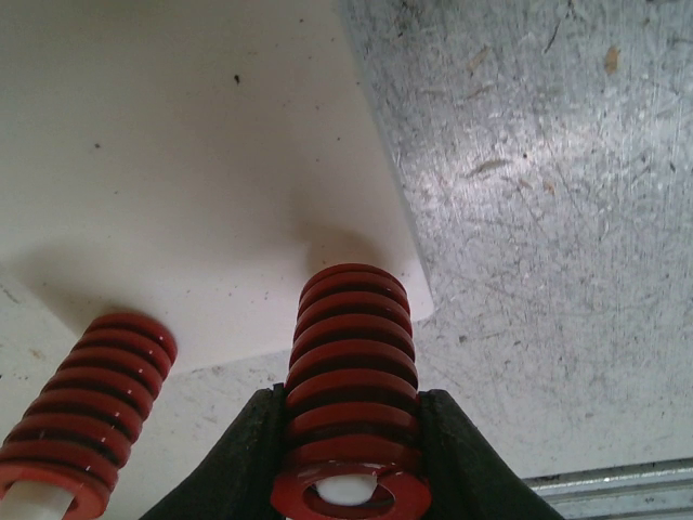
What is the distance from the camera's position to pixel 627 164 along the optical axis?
4.51 inches

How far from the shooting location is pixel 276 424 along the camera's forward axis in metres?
0.079

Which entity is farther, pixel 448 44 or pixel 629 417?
pixel 629 417

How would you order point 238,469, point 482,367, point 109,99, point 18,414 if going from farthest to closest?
point 18,414 > point 482,367 > point 109,99 > point 238,469

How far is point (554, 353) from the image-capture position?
0.524 ft

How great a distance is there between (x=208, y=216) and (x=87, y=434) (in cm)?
6.4

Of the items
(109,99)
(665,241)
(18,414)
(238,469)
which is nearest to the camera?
(238,469)

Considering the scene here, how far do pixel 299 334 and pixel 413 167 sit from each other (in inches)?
2.17

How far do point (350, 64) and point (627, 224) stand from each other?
0.308ft

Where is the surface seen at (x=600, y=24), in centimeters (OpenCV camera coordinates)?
(5.6, -5.5, 9.5)

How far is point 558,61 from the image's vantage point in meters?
0.100

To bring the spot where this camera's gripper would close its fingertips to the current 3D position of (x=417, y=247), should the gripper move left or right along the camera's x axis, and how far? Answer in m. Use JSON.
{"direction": "right", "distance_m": 0.019}

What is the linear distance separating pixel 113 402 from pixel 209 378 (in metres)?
0.064

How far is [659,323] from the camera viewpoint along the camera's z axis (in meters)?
0.148

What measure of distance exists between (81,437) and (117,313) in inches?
1.68

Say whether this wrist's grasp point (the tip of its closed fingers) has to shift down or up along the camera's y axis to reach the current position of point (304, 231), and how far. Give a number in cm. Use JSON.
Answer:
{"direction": "up", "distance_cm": 4.3}

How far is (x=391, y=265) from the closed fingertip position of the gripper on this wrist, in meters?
0.050

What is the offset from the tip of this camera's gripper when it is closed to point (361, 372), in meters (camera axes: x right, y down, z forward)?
(0.001, -0.012, -0.011)

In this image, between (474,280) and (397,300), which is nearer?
(397,300)

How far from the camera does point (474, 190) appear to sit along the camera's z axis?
0.121 m

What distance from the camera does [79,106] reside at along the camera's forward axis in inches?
3.82

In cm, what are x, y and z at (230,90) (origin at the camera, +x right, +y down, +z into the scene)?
(-2.9, -4.1, 9.9)

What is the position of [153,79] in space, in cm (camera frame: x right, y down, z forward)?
(-4.6, -4.2, 9.6)

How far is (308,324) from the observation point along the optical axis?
0.103 metres

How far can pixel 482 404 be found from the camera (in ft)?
0.591

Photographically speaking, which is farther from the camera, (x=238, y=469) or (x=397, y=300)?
(x=397, y=300)

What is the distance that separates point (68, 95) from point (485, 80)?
9.8 cm
